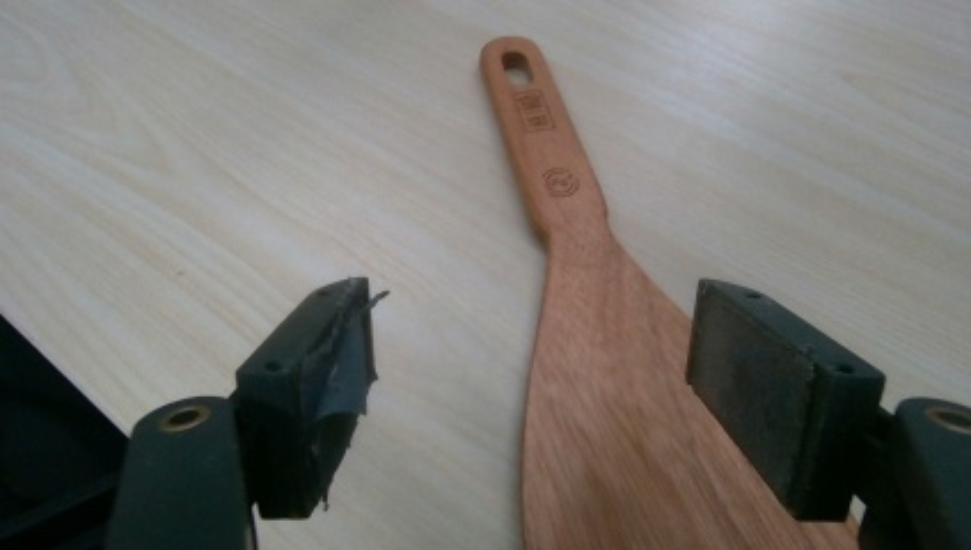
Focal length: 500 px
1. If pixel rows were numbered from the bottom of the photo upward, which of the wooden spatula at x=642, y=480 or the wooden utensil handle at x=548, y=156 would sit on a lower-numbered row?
The wooden spatula.
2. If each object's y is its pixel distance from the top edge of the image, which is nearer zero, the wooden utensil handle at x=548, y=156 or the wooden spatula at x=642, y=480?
The wooden utensil handle.
